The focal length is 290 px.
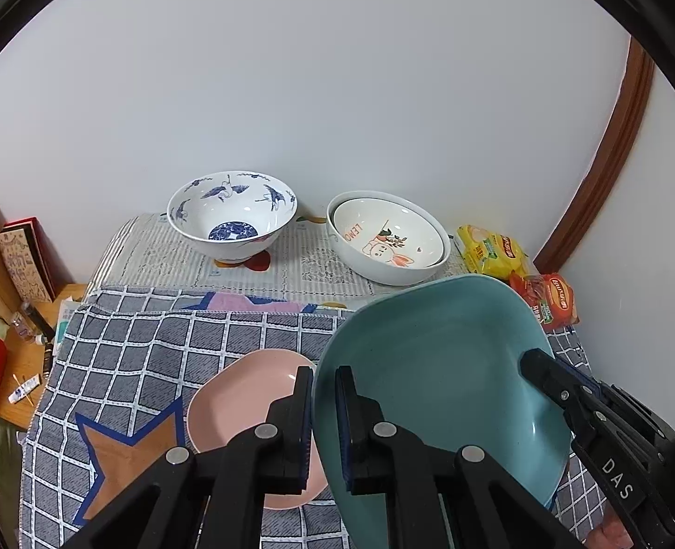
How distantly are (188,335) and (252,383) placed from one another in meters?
0.10

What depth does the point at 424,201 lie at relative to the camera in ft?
1.73

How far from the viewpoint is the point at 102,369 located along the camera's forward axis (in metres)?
0.23

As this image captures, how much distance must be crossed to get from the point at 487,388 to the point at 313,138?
41.5 centimetres

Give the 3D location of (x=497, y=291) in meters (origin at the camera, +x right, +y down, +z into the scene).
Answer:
(0.093, 0.008, 0.148)

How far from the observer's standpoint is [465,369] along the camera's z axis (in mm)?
146

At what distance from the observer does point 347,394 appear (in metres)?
0.09

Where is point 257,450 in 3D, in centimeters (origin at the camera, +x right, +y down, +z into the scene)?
(-2.1, 4.6, 6.3)

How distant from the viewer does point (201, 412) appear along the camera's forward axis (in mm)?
220

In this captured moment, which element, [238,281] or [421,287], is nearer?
[421,287]

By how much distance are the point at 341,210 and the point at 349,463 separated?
1.374 ft

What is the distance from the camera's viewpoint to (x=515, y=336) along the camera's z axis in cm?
14.7

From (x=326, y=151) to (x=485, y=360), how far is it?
396 mm

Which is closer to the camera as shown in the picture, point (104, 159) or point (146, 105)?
point (146, 105)

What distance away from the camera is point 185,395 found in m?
0.24

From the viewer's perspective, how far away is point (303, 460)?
6.6 centimetres

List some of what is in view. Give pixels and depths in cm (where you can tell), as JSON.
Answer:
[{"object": "white bowl", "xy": [388, 258]}, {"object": "pink plate", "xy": [244, 398], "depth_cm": 25.4}, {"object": "blue-and-white crane bowl", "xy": [232, 216], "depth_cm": 43.7}, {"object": "teal plate", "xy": [430, 351], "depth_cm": 14.5}]

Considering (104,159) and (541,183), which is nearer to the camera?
(104,159)
